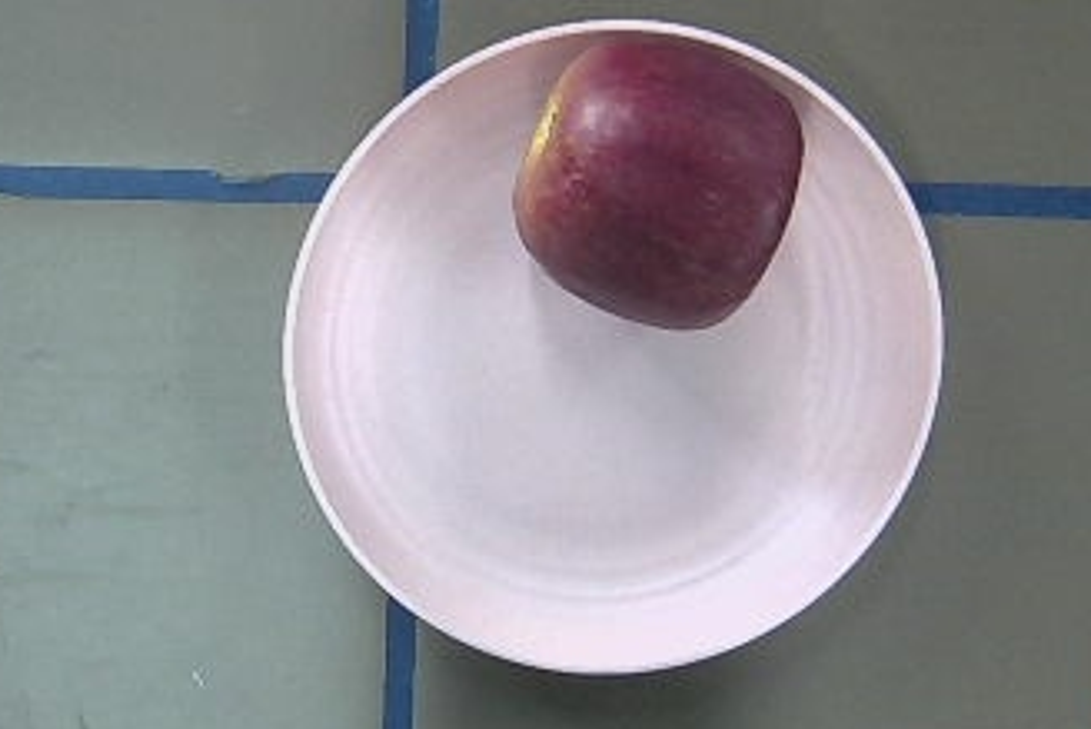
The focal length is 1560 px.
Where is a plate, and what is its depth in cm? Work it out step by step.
Position in the image: (593, 490)
Opposite edges: (284, 346), (942, 346)
Apparent span = 942 - 284 = 658 px
Physical span: about 19.7 cm
Distance from the camera = focal length * physical span / apparent span = 1560 * 19.7 / 658 = 46.7 cm
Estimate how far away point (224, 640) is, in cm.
51.4
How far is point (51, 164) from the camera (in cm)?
48.7
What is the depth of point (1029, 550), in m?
0.505
